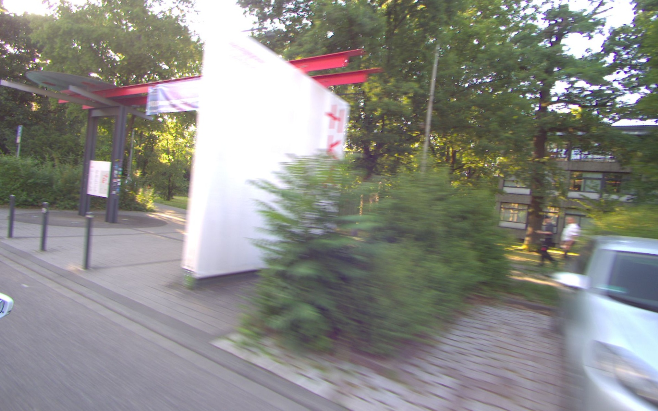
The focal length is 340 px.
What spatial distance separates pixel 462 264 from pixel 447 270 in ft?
1.09

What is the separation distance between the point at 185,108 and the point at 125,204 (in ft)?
33.2

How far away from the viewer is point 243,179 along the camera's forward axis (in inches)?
226

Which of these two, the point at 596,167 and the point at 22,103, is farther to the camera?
the point at 596,167

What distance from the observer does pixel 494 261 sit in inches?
263

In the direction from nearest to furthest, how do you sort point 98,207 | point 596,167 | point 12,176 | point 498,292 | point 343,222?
point 343,222, point 498,292, point 12,176, point 98,207, point 596,167

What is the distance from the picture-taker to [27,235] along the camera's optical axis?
7.99m

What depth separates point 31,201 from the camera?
12888 mm

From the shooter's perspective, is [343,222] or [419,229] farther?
[419,229]

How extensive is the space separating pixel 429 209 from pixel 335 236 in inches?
131

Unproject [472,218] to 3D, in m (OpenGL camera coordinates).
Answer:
(3.03, -0.08, -7.21)

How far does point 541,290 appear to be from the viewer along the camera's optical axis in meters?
6.58

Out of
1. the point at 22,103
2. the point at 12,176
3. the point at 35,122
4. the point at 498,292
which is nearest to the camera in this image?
the point at 498,292

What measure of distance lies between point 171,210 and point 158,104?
1219 centimetres

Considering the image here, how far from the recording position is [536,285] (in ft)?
23.5

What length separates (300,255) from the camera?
139 inches

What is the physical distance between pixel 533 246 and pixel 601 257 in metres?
18.4

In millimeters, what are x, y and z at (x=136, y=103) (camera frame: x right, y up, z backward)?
(-6687, 3695, -11680)

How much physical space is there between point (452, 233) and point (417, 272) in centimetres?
217

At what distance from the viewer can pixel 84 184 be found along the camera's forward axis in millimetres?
12530

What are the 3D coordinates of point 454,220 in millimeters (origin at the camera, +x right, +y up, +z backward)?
(2532, -108, -6890)

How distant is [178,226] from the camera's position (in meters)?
12.6

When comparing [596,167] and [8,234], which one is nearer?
[8,234]
